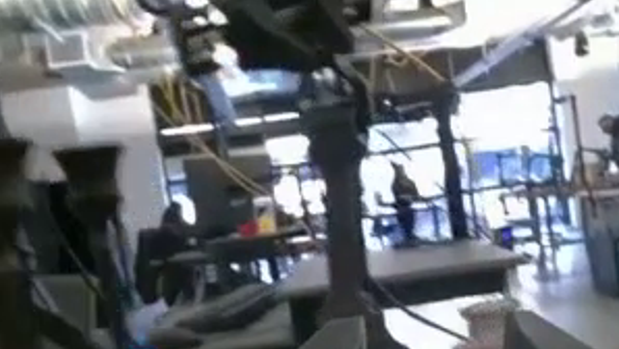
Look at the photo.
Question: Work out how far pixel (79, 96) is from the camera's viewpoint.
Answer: I'd estimate 560cm.

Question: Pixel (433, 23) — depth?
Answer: It's about 533cm away.

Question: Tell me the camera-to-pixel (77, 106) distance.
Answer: Pixel (77, 106) sits about 560cm away.

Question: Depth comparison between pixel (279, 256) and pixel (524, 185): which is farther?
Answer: Pixel (524, 185) sits farther back.

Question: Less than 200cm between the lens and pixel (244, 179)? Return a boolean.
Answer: false

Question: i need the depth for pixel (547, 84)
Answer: 511cm from the camera.

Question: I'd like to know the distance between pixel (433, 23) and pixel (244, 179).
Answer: Somewhere around 231cm.

